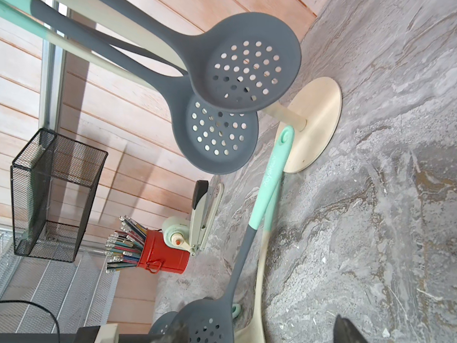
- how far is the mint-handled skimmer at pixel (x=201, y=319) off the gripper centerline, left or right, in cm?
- Left: 8.4 cm.
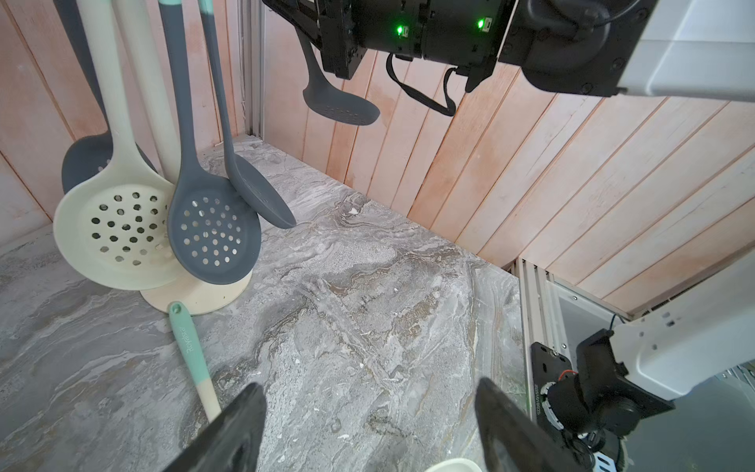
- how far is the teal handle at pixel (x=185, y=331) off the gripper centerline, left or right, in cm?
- Left: 21.8 cm.
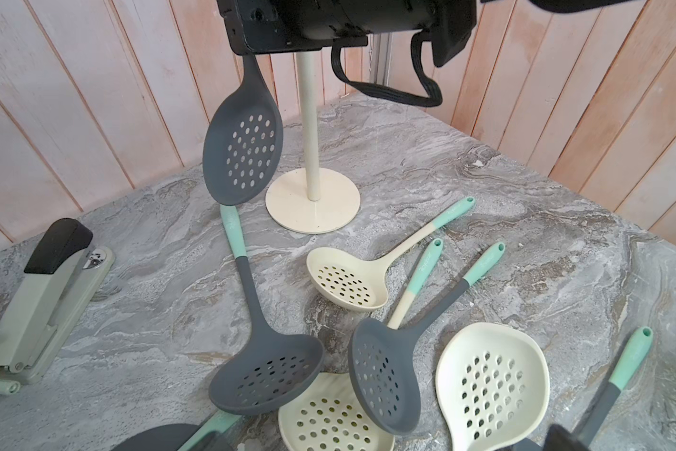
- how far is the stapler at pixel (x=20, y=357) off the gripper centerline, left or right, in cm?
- Left: 32.2 cm.
